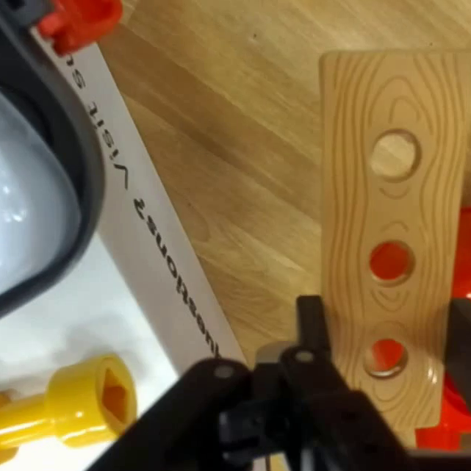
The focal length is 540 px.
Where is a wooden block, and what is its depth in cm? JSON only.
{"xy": [395, 92], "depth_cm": 13.7}
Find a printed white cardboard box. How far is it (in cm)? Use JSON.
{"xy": [134, 307], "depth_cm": 19.5}
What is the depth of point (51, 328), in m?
0.20
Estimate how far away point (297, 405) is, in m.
0.11
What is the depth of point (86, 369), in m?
0.19
